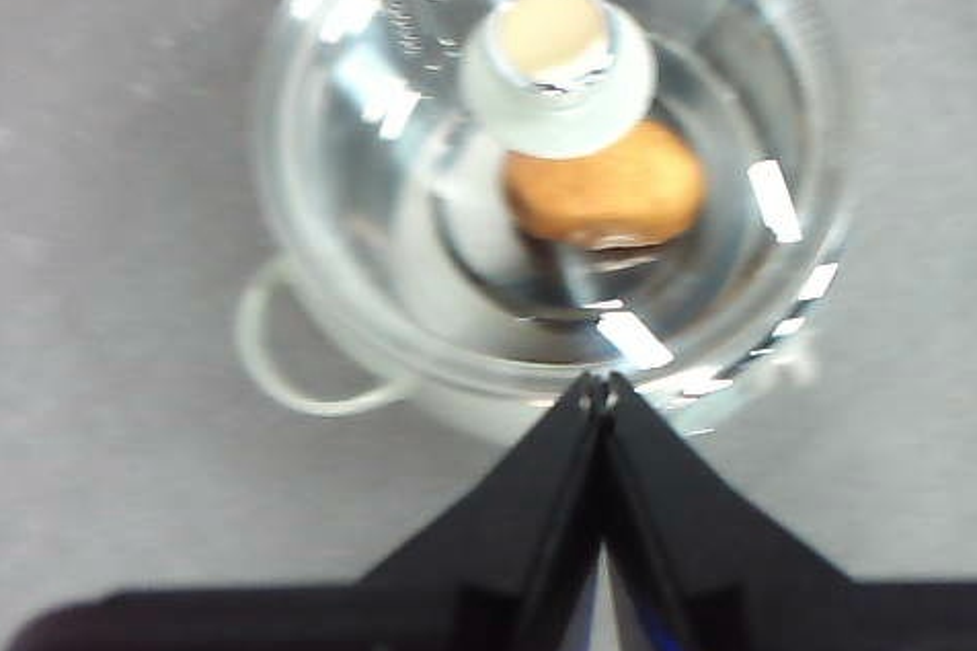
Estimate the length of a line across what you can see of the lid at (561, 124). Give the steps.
Actual span ≈ 23.7 cm
Edge pixels: (259, 124), (846, 124)
Apparent span = 846 − 259 = 587 px
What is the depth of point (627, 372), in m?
0.344
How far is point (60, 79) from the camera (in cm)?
55.6
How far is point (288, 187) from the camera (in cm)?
37.0
